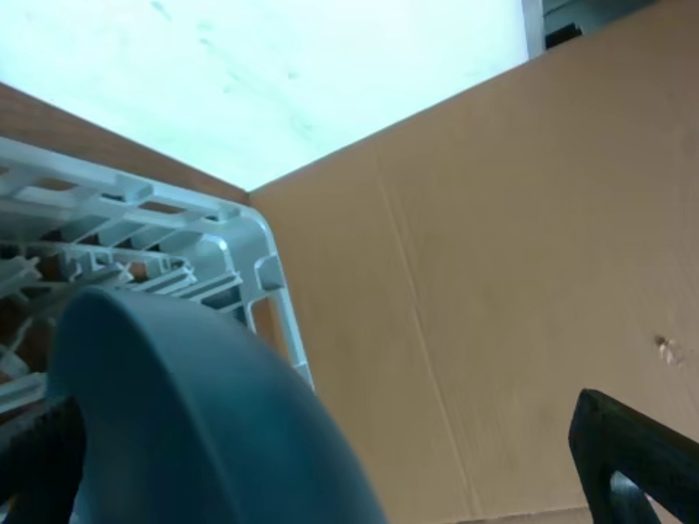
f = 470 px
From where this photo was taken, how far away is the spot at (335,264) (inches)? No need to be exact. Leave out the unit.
22

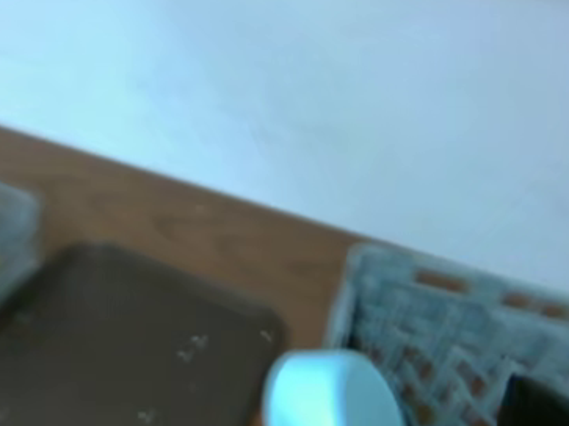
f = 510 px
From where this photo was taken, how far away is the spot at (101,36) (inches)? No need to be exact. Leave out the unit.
27

